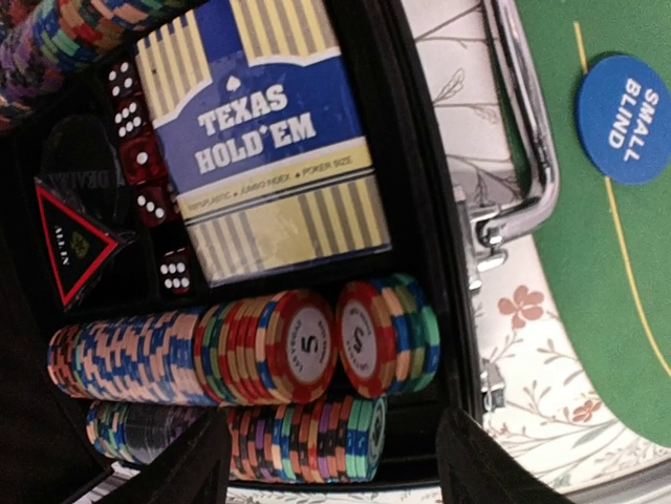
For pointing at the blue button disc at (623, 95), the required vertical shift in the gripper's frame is up.
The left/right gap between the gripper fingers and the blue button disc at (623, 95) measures 4.1 in to the right.
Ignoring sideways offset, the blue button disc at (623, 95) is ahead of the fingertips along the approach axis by 1.8 in.
